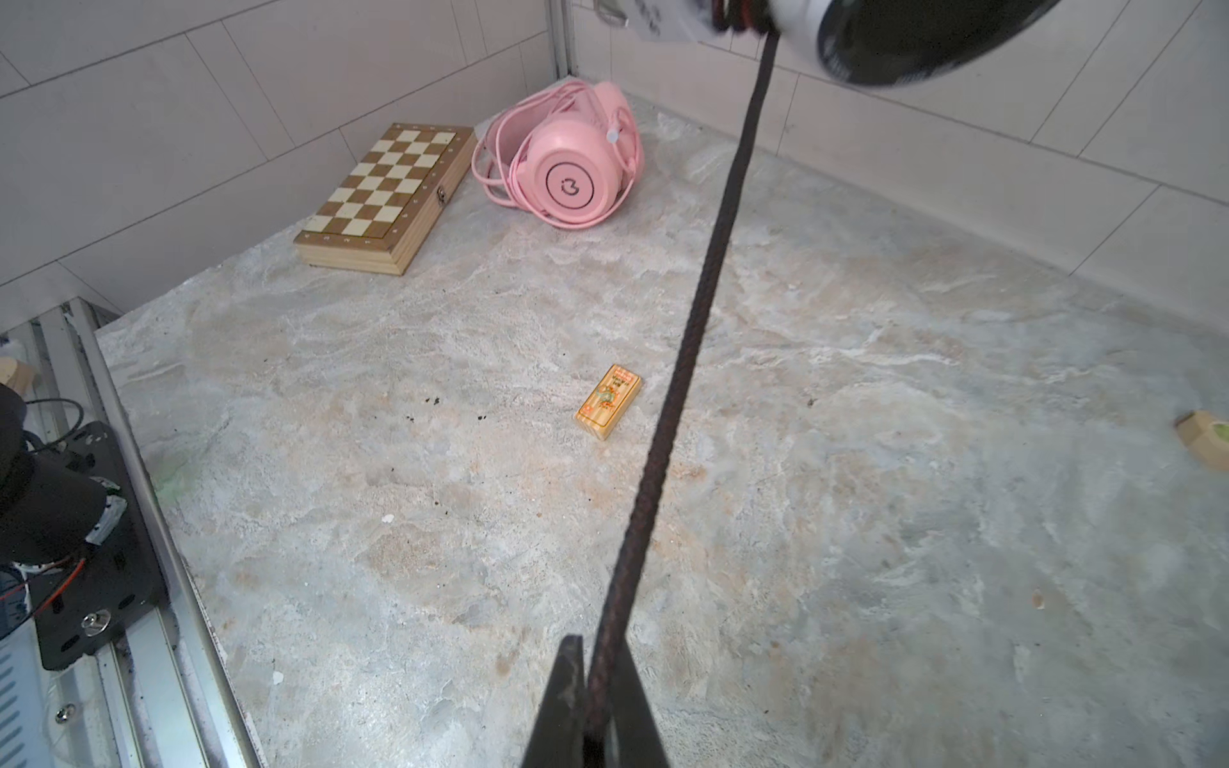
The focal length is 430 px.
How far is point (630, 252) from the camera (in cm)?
46.9
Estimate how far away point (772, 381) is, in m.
0.370
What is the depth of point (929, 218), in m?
0.463
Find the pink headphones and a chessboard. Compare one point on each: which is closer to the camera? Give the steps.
Pink headphones: pixel (565, 150), depth ≈ 42.2 cm
Chessboard: pixel (369, 230), depth ≈ 47.0 cm
Compare the depths: 42.2 < 47.0
Closer to the camera: pink headphones
